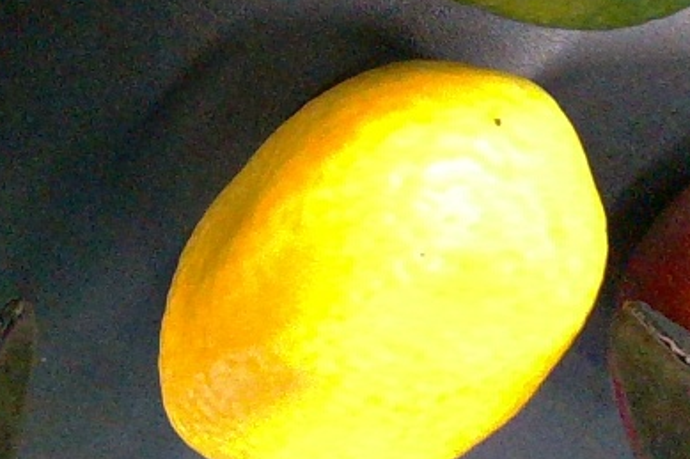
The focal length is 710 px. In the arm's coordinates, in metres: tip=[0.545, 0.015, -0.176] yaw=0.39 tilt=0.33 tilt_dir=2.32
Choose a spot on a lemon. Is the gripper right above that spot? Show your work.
Lemon: pixel (385, 277)
Going straight down, the gripper lands at: (316, 327)
Offset right in the picture ~ 0.009 m
Offset up in the picture ~ 0.009 m
Picture right, in the arm's axes = (cos(yaw), sin(yaw)) = (cos(0.39), sin(0.39)) = (0.925, 0.380)
Picture up, in the arm's axes = (-sin(yaw), cos(yaw)) = (-0.380, 0.925)
Move = offset right * picture right + offset up * picture up = 0.009 * (0.925, 0.380) + 0.009 * (-0.380, 0.925) = (0.005, 0.012) m
Target = tip + move = (0.545, 0.015) + (0.005, 0.012) = (0.550, 0.027) m
Distance to move = sqrt(0.005**2 + 0.012**2) = 0.013 m
Lined up (within 0.02 m)? 0.013 < 0.02, so yes
